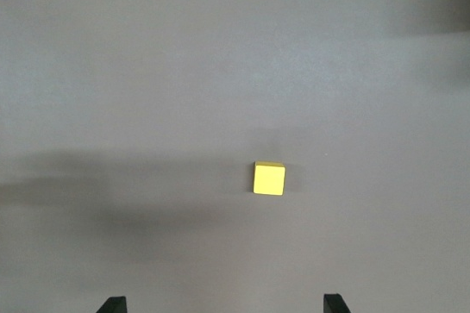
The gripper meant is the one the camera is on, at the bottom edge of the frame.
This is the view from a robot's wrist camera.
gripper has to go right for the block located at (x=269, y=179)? yes
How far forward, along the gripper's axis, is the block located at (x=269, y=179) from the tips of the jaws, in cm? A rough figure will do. ~40 centimeters
